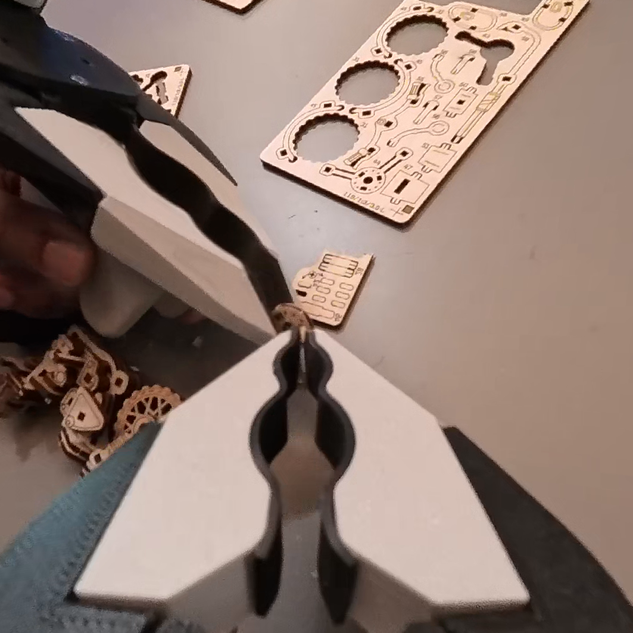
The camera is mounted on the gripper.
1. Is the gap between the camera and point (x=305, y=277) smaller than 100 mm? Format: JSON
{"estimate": false}
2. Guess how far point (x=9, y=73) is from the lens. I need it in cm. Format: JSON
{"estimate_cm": 16}
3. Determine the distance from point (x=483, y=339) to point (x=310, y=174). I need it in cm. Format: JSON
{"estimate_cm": 12}
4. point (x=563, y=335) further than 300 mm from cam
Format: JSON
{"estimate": false}
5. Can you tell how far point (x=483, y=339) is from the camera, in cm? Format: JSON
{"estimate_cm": 19}
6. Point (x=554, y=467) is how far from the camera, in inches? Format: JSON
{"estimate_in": 6}
